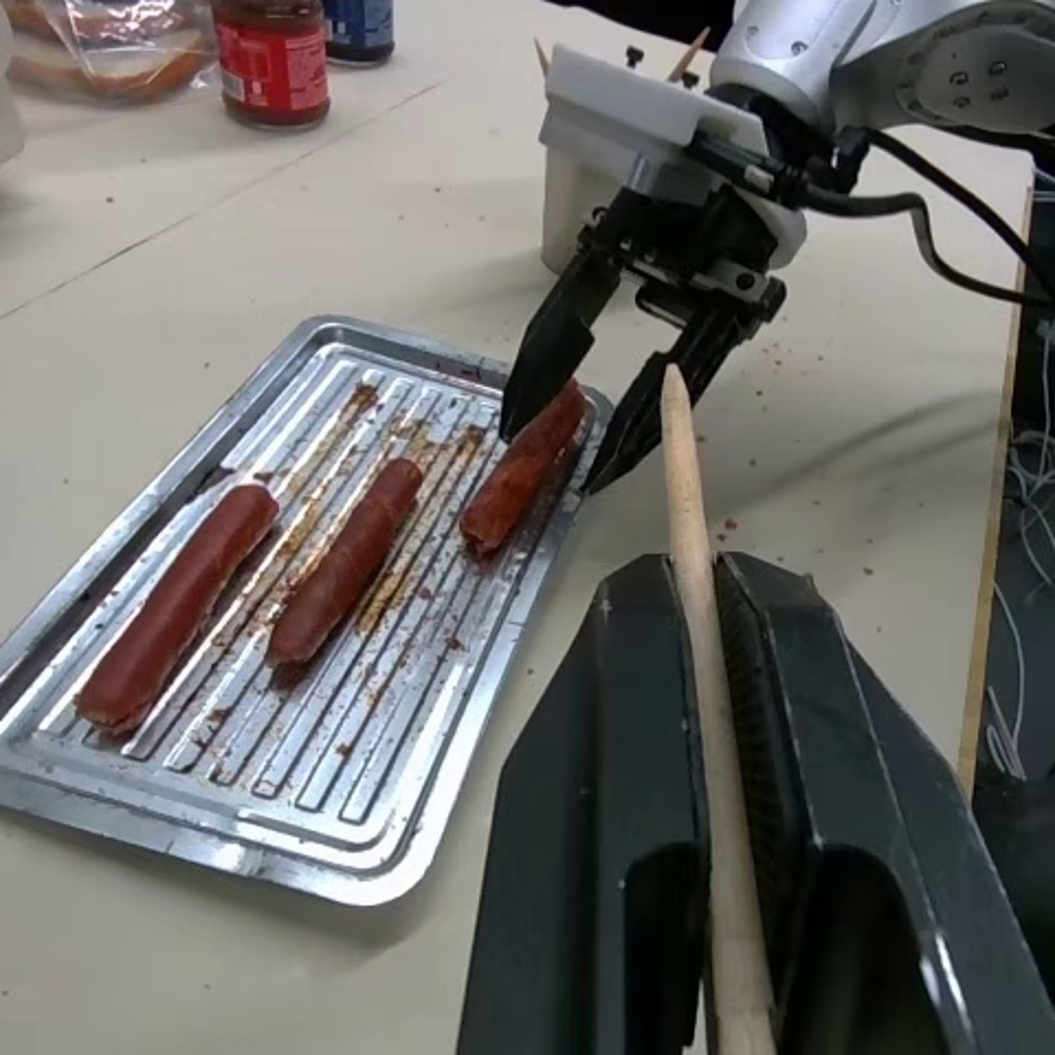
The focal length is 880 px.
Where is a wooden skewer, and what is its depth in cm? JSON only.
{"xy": [737, 939], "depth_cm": 6.6}
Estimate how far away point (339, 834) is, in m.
0.23
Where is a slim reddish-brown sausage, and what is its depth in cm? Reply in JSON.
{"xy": [508, 493], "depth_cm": 32.0}
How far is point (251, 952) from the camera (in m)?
0.21
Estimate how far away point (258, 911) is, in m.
0.22
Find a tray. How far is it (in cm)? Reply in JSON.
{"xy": [313, 781], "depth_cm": 24.1}
